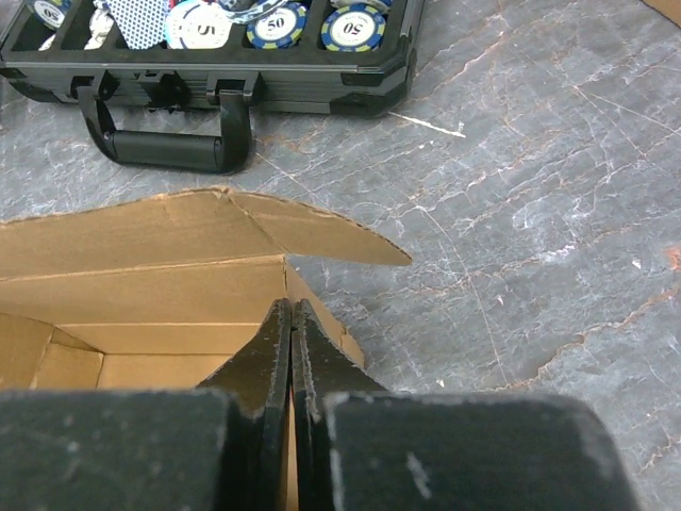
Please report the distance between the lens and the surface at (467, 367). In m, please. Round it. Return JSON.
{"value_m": 0.26}
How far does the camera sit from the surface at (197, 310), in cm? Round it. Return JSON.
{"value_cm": 20}
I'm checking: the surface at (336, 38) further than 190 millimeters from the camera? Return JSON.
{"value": true}
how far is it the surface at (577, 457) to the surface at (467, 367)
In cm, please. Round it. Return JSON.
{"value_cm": 24}
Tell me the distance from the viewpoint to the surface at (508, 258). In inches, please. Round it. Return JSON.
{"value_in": 11}
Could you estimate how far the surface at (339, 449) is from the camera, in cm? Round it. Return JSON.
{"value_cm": 3}
